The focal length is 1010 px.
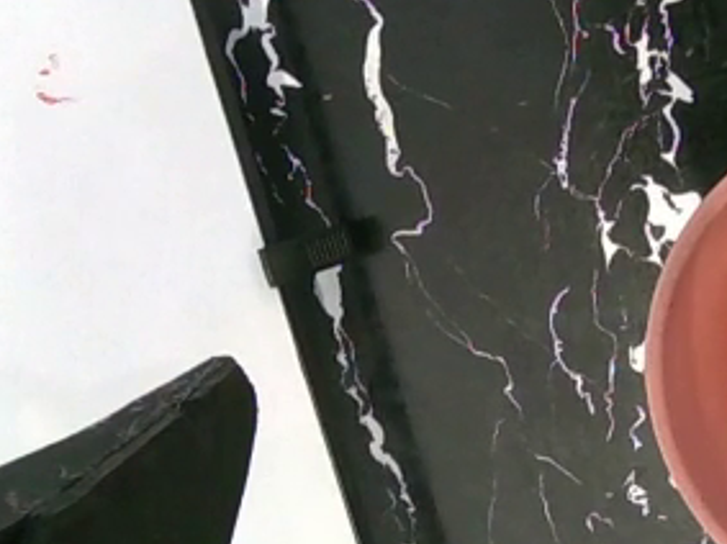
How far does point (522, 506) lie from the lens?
32.5 centimetres

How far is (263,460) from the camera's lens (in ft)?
1.056

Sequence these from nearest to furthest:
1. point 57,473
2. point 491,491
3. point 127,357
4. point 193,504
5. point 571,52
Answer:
1. point 57,473
2. point 193,504
3. point 571,52
4. point 127,357
5. point 491,491

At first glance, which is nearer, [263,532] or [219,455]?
[219,455]

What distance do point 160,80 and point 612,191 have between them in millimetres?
143

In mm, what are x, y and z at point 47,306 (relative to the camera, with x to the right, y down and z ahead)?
(-89, 10, 302)

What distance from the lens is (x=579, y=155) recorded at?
293 millimetres

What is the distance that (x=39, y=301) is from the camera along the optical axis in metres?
0.301

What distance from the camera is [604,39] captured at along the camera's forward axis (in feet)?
0.927

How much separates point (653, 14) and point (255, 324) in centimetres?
15.4

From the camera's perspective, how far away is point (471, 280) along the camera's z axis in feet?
1.050

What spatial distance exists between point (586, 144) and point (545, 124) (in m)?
0.014

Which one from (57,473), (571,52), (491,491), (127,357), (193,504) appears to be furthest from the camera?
(491,491)

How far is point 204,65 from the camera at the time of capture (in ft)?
1.070

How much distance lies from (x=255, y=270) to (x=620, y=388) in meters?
0.120

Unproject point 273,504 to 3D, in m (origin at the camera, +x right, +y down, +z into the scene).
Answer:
(-0.027, 0.073, 0.322)

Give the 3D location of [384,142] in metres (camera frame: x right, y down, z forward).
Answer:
(0.007, -0.042, 0.328)

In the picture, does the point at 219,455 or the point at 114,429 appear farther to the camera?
the point at 219,455

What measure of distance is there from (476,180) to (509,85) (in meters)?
0.032

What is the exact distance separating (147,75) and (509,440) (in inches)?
6.34

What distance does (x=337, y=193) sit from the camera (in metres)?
0.341

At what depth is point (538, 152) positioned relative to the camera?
300 millimetres

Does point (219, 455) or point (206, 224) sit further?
point (206, 224)
